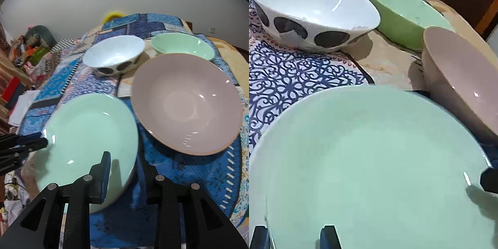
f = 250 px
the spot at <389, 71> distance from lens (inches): 10.3
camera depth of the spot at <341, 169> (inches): 5.9
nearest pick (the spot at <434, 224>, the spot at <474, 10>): spot at <434, 224>
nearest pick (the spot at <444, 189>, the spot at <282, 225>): spot at <282, 225>
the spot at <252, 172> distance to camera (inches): 4.8
